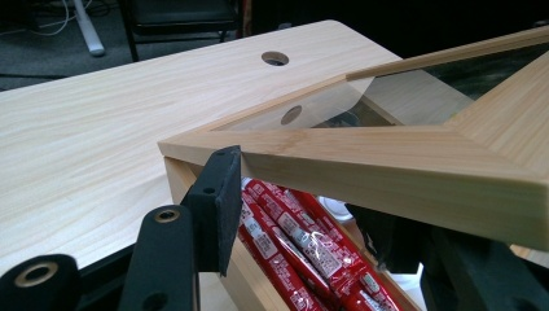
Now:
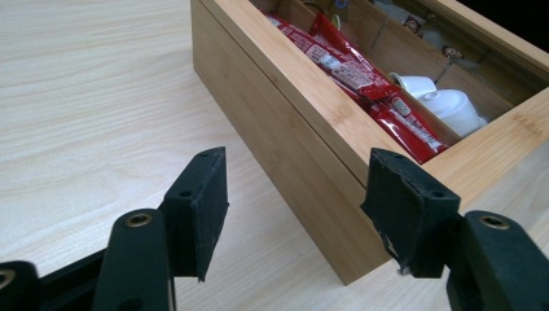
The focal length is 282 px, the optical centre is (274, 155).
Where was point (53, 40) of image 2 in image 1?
[33, 192]
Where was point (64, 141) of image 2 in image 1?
out of view
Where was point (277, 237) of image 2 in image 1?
out of view
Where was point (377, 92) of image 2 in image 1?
[347, 274]
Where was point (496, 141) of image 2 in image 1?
out of view
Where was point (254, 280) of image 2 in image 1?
out of view
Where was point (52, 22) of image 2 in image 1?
[31, 167]
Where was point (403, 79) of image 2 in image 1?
hidden
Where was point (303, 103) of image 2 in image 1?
out of view
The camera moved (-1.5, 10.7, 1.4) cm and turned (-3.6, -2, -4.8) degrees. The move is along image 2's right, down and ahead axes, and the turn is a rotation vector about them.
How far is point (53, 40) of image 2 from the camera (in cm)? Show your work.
In image 1: (33, 192)
Lens distortion: small
Corrected for the turn = (33, 192) rotated by (3.6, 2, 4.8) degrees = (49, 154)
Parallax in y = 154 − 40 = 114 px
Pixels from centre = 154 − 155 = -1 px
Depth = (focal length × move down − pixels from centre × move ahead) ÷ parallax = (282 × 10.7 − (-1) × 1.4) ÷ 114 = (3017.4 − (-1.4)) ÷ 114 = 3018.8 ÷ 114 = 26.5 cm
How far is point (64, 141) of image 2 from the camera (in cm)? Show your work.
In image 1: out of view, so can't triangulate
Estimated depth ≈ 20.1 cm
